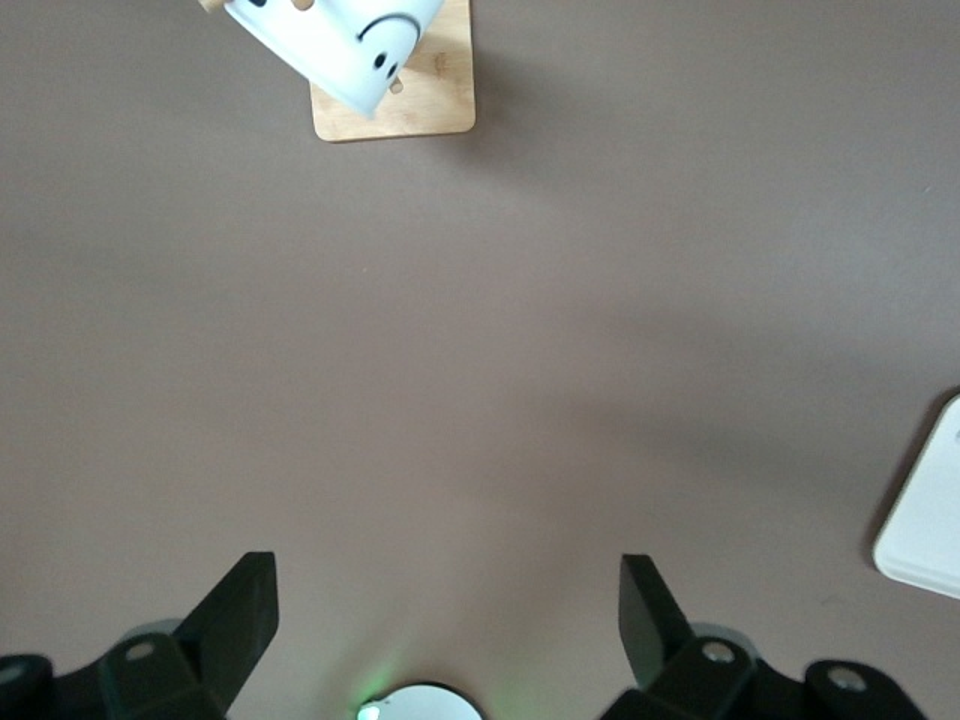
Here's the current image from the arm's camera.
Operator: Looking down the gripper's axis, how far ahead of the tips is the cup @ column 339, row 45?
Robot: 183 millimetres.
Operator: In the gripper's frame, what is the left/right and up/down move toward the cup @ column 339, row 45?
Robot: 72 millimetres left; 228 millimetres up.
